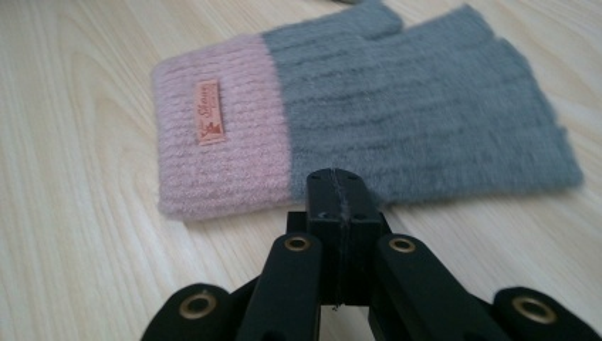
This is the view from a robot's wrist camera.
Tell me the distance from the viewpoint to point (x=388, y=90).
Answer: 124 mm
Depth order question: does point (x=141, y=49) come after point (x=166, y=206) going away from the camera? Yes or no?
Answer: yes
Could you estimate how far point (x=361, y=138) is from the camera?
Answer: 117 mm
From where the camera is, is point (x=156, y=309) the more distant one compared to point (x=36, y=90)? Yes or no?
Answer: no
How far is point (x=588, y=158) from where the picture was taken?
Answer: 113 mm
